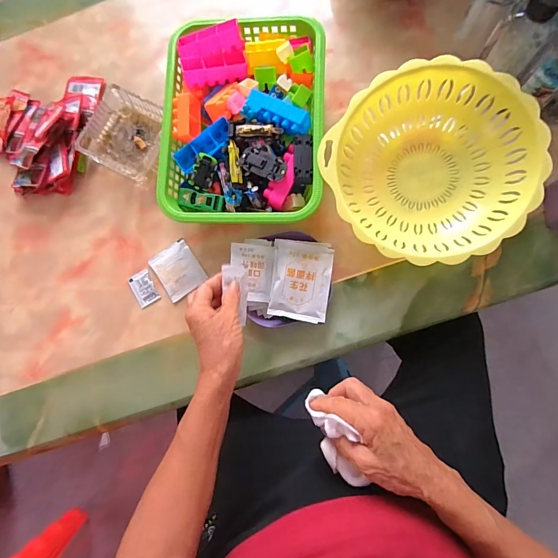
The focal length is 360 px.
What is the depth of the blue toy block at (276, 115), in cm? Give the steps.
Endpoints: (244, 102), (310, 128)
Actual span ≈ 9.5 cm
Span in pixels = √((310 − 244)² + (128 − 102)²) = 71 px
Depth = focal length × actual span / span in pixels = 360 × 9.5 / 71 = 48.2 cm
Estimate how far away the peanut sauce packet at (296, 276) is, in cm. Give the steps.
Endpoints: (305, 242), (297, 320)
Actual span ≈ 10.8 cm
Span in pixels = √((305 − 297)² + (320 − 242)²) = 78 px
Depth = focal length × actual span / span in pixels = 360 × 10.8 / 78 = 49.8 cm
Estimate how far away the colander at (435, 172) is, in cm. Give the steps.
Endpoints: (317, 159), (551, 159)
Actual span ≈ 31.0 cm
Span in pixels = 551 − 317 = 234 px
Depth = focal length × actual span / span in pixels = 360 × 31.0 / 234 = 47.7 cm
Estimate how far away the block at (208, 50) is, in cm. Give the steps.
Endpoints: (179, 62), (244, 46)
Actual span ≈ 9.5 cm
Span in pixels = √((244 − 179)² + (62 − 46)²) = 67 px
Depth = focal length × actual span / span in pixels = 360 × 9.5 / 67 = 51.0 cm
